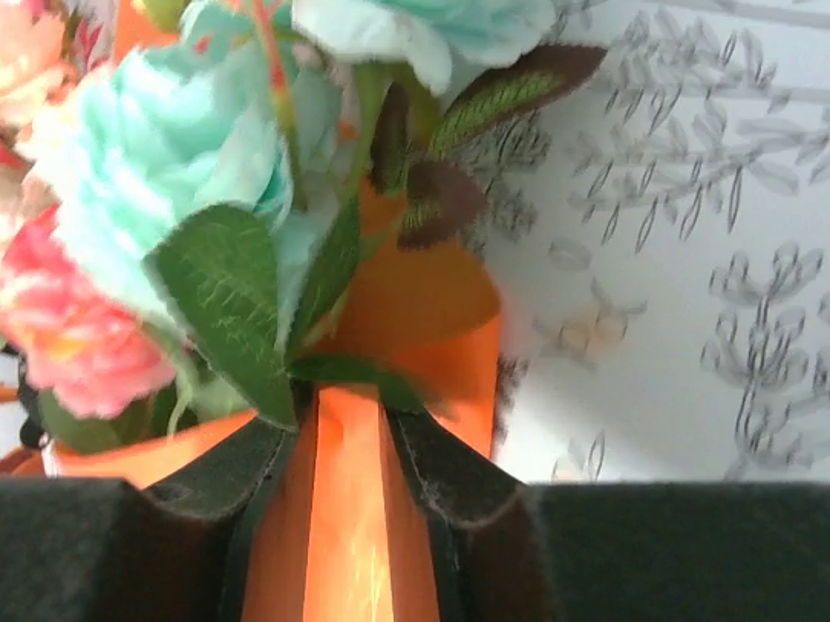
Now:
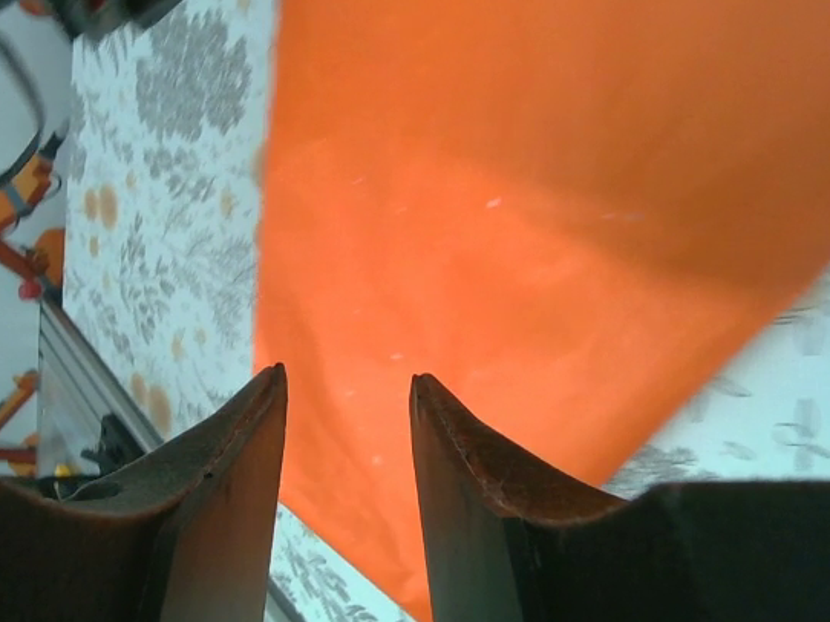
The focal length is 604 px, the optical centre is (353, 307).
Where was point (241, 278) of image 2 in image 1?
out of view
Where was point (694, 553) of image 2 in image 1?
on the gripper
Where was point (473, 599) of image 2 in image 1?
on the gripper
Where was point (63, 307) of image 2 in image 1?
out of view
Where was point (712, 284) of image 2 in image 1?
out of view
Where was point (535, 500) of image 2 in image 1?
on the gripper
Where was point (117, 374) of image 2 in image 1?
out of view
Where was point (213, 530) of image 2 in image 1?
on the gripper
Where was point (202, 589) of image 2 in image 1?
on the gripper
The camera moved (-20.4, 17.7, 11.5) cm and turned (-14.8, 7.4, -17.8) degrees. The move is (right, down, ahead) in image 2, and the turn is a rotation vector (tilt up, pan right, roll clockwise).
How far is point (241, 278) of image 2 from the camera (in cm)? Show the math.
Match in image 1: out of view, so can't triangulate
Depth by eye ≈ 37.8 cm
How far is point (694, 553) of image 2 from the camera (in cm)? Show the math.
Match in image 1: it moves with the camera, so can't triangulate
Depth by eye ≈ 3.2 cm
